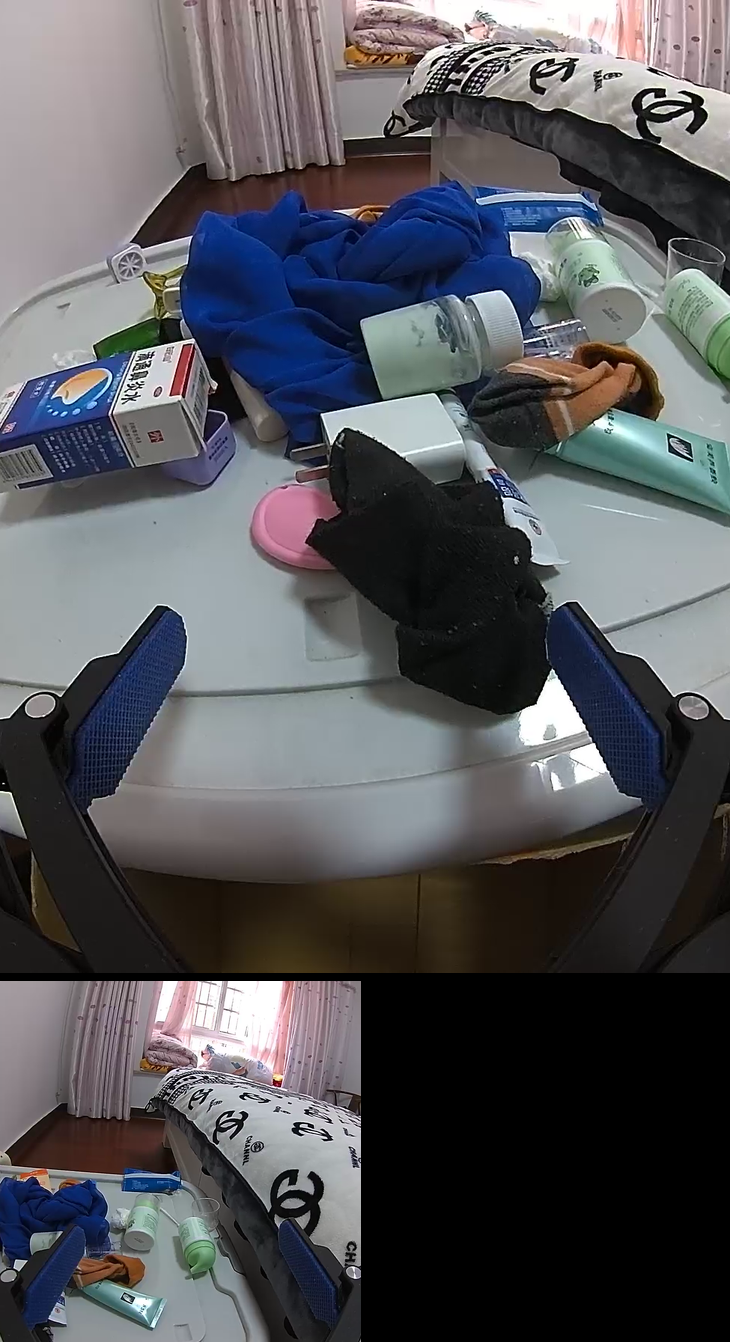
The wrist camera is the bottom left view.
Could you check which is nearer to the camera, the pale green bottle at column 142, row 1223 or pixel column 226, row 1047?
I'd say the pale green bottle at column 142, row 1223.
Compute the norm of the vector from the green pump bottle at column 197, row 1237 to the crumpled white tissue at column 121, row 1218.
Best guess: 13.0 centimeters.
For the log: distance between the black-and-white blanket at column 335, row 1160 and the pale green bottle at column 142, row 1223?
Around 30.5 centimeters, point to point.
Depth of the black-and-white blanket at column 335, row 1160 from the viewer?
The depth is 31.0 centimeters.
